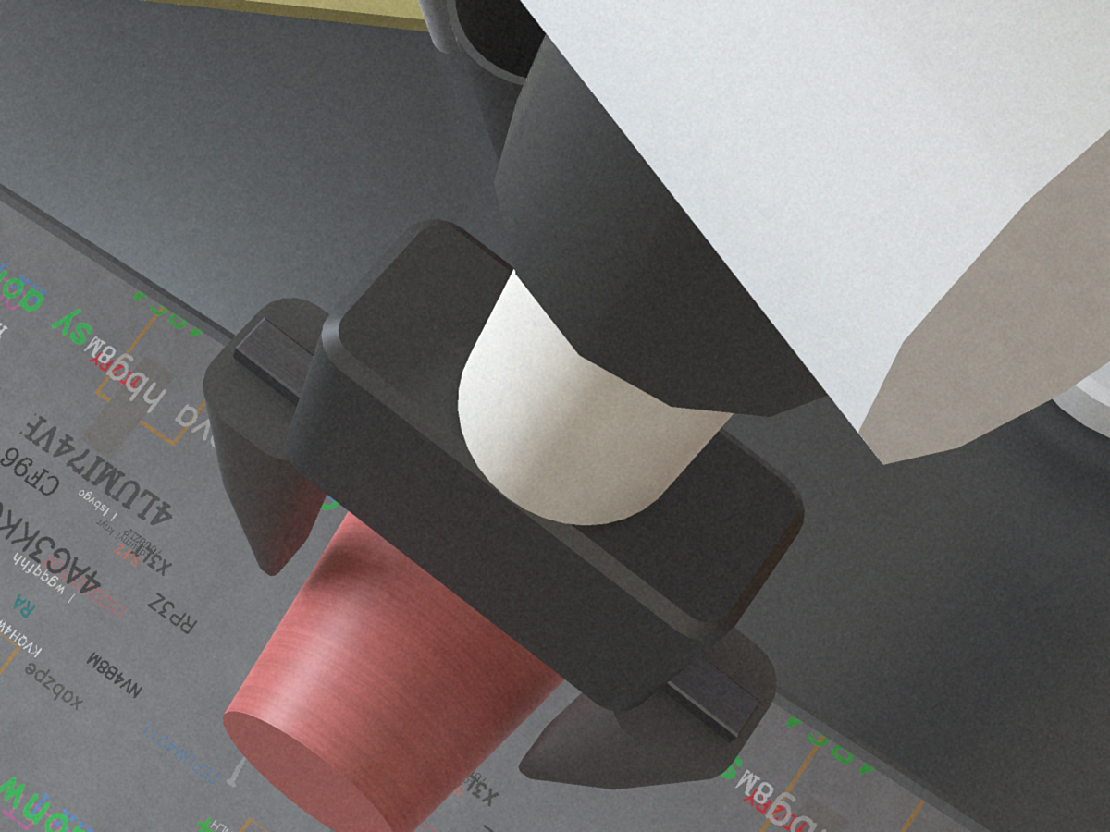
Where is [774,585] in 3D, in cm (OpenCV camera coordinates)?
(7.8, 6.0, 65.0)

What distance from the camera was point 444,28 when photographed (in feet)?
2.36

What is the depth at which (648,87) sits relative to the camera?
0.18 meters

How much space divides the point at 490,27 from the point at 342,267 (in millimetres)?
109

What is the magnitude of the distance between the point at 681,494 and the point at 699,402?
0.09 metres

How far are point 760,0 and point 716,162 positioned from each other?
0.71 inches

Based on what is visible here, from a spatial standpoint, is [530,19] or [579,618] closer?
[579,618]

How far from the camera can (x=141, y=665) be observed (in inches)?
51.39

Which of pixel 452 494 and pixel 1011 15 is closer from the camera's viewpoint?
pixel 1011 15

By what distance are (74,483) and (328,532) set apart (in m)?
0.20

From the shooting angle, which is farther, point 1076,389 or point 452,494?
point 1076,389

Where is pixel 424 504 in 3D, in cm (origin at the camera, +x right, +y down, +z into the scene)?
(-2.5, 1.7, 34.9)

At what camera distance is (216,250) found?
2.370 ft

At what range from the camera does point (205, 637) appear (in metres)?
1.31

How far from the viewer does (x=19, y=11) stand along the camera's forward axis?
2.531ft

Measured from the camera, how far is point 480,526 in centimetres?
34.1

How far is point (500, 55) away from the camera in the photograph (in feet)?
2.32

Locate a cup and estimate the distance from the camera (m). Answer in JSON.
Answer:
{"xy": [380, 690], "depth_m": 0.447}
